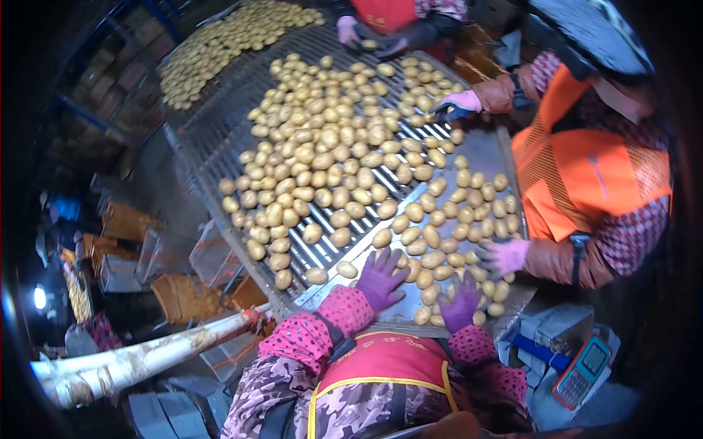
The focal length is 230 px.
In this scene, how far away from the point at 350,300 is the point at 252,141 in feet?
2.185

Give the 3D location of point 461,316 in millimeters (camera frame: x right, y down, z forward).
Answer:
(283, 231, 467)

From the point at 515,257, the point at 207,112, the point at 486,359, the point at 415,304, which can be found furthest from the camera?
the point at 207,112

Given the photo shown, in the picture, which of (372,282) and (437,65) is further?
(437,65)

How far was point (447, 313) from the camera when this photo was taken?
0.486 meters

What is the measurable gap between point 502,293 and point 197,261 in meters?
1.176

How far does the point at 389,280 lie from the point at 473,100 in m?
0.537

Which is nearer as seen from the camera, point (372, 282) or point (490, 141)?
point (372, 282)

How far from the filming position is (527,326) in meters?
0.790

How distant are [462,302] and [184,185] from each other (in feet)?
6.489

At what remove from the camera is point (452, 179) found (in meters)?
0.635

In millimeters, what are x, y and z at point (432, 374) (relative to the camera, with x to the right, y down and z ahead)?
(123, 217, 251)

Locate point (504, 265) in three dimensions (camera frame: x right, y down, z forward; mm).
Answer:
(433, 118, 497)

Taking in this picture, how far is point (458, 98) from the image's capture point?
502 mm

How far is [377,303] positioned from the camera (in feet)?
1.630

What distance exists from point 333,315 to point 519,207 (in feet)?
2.069

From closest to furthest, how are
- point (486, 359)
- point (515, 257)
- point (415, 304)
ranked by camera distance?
point (486, 359) → point (515, 257) → point (415, 304)

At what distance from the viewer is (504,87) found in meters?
0.412

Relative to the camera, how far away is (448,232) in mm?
637

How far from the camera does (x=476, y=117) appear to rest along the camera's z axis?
2.060 feet

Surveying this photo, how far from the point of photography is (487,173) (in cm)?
59.6

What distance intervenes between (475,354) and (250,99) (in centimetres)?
112.2

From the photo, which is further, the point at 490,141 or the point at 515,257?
the point at 490,141
